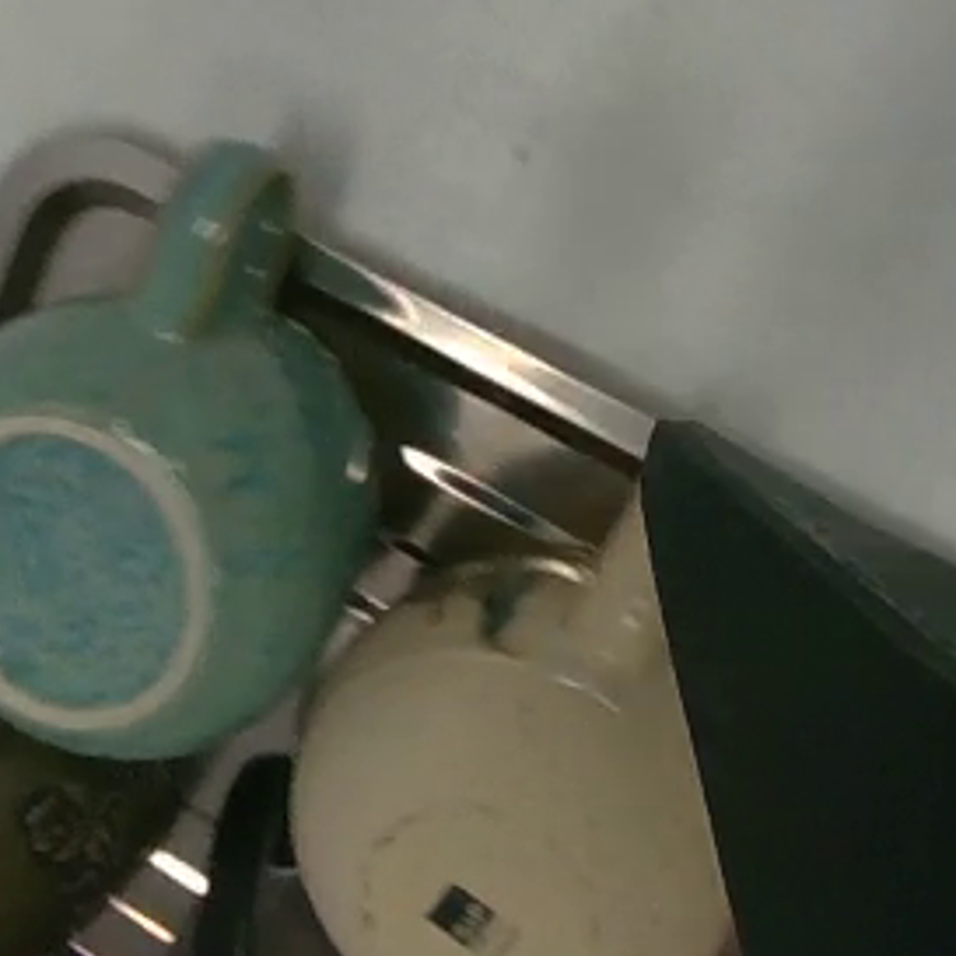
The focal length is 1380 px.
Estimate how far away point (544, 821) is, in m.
0.268
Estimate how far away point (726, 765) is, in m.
0.118
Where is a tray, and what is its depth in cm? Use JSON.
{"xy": [502, 439], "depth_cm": 34.8}
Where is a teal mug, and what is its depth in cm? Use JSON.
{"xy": [141, 537], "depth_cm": 29.1}
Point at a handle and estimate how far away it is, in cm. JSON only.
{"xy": [229, 218], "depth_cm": 32.6}
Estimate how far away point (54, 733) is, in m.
0.314
